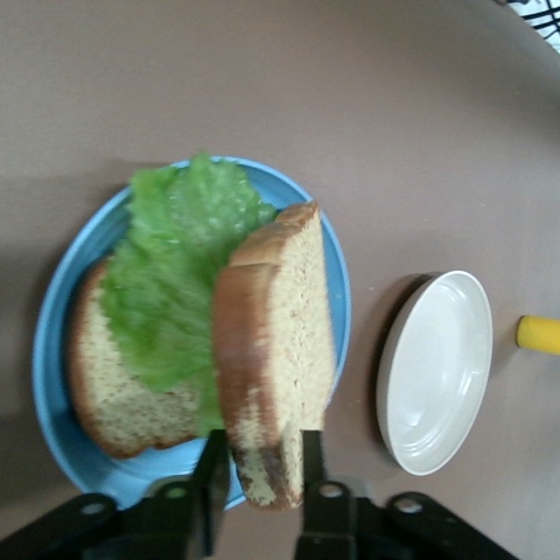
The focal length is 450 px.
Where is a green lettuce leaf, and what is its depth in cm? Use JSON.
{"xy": [193, 212], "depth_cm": 20.2}
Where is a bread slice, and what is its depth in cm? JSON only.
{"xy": [128, 419], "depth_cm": 22.3}
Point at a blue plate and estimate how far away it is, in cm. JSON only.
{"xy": [123, 478], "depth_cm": 23.6}
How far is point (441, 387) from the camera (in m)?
0.488
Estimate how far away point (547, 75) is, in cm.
62.3
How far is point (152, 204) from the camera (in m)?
0.202
